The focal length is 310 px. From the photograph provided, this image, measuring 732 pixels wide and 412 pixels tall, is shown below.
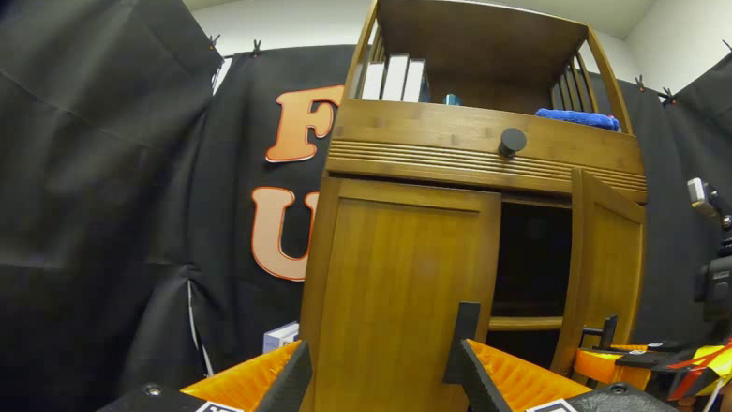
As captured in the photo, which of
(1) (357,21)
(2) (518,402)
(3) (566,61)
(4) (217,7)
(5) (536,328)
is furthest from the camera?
(4) (217,7)

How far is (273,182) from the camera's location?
3.098 ft

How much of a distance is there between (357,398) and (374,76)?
0.719 m

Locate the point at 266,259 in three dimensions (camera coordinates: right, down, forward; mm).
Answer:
(-316, 193, 905)

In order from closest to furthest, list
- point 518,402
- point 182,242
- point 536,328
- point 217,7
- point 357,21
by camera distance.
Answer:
point 518,402
point 536,328
point 182,242
point 357,21
point 217,7

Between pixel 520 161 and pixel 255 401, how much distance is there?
471mm

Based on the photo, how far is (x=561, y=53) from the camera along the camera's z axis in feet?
2.106

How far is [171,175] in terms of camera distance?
0.854 metres

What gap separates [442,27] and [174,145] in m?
0.951

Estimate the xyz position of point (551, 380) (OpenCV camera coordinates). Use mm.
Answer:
(72, 80, 83)

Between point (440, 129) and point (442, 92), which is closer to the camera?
point (440, 129)

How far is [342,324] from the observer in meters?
0.425

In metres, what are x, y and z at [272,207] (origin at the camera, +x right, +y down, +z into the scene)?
(-0.300, 0.008, 0.927)

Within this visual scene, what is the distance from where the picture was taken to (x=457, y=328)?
14.85 inches

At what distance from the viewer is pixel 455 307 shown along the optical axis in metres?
0.405

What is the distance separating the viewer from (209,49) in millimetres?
981

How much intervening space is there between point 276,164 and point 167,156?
38.6 cm

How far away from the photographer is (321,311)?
1.420ft

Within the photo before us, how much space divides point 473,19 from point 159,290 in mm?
1300

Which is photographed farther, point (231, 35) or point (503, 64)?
point (231, 35)

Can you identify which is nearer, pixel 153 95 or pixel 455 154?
pixel 455 154

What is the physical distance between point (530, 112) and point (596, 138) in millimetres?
505

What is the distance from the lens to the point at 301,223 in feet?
2.945
